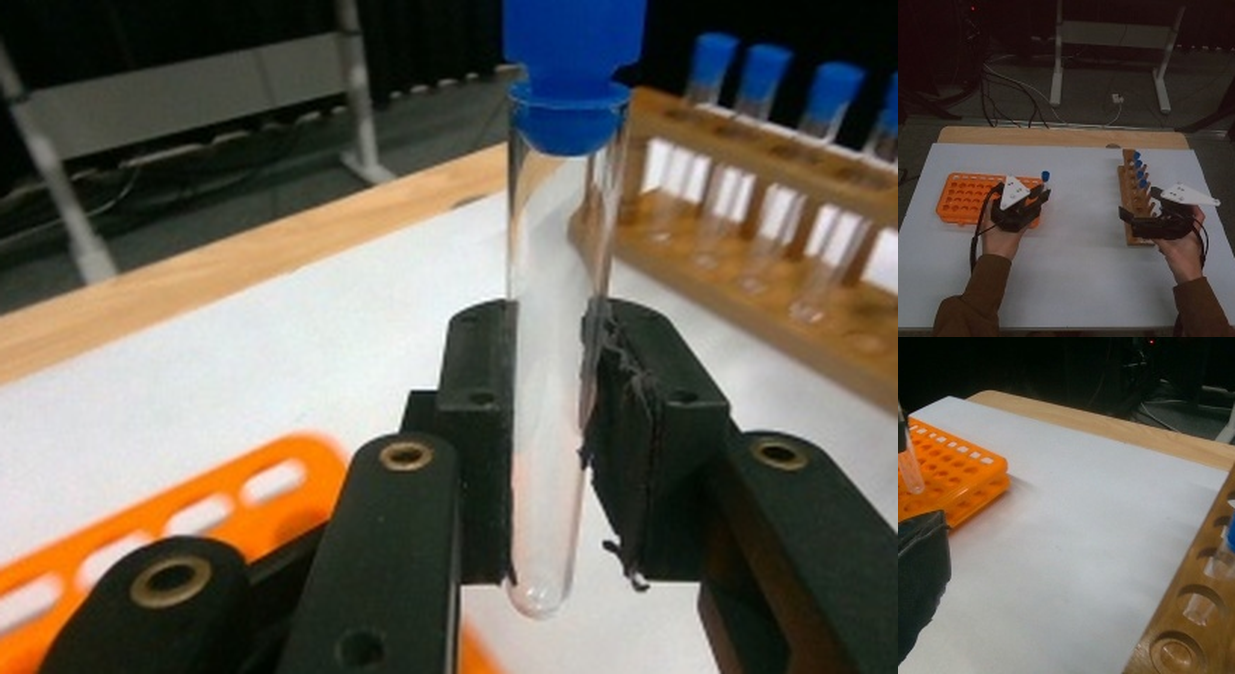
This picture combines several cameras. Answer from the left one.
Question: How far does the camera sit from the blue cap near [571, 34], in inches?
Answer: 2.2 in

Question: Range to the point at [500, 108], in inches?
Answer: 90.3 in

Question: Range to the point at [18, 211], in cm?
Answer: 180.7 cm

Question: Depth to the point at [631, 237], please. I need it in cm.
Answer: 35.7 cm

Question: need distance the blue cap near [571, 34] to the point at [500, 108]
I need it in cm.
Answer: 238.2 cm

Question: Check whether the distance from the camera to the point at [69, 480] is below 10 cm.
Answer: No

